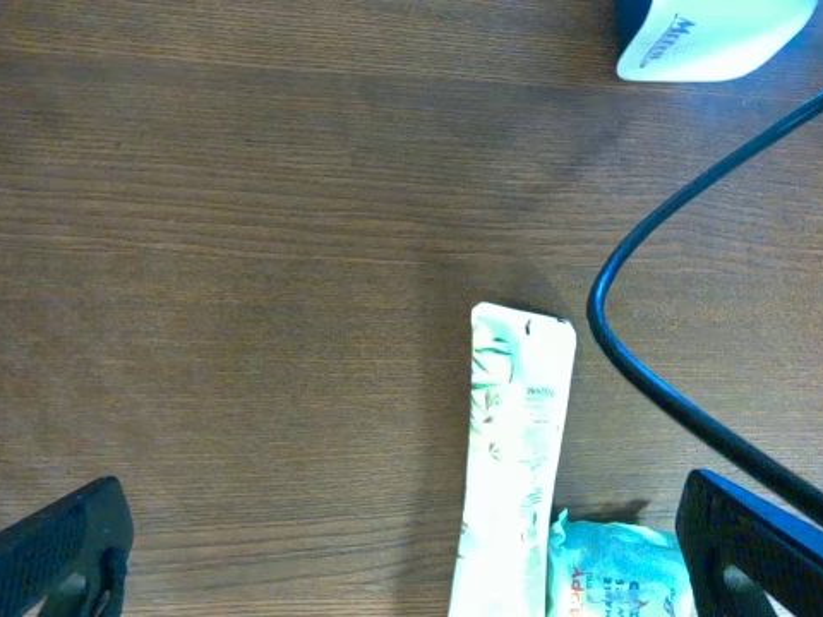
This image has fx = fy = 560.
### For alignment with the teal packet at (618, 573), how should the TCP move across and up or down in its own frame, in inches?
The sideways and vertical offset from the gripper's axis to the teal packet at (618, 573) is 4.1 in to the right and 6.6 in down.

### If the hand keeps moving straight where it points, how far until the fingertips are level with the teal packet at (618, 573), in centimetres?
Looks like 11.9 cm.

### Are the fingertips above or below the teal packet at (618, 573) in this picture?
The fingertips appear above the teal packet at (618, 573) in the picture.

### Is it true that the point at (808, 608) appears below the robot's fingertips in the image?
Yes.

